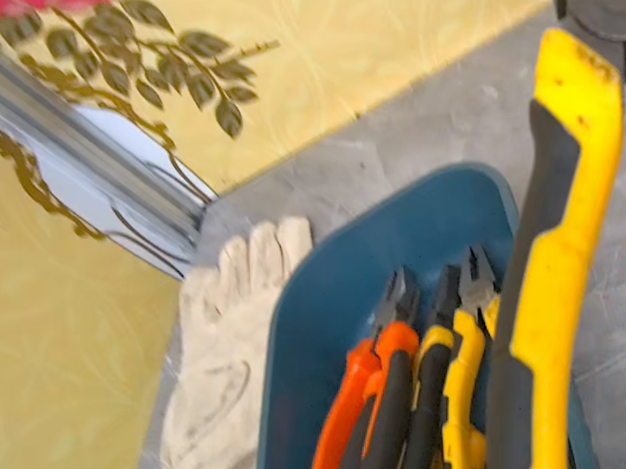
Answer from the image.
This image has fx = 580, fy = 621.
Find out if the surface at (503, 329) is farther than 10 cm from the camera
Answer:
nope
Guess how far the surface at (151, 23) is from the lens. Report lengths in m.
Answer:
Roughly 0.62 m.
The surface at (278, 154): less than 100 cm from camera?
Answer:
yep
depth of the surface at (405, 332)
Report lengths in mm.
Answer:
It's roughly 330 mm from the lens.
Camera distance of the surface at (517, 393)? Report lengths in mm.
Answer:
Its depth is about 74 mm.
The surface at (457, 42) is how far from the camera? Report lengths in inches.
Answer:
It's roughly 23 in from the lens.
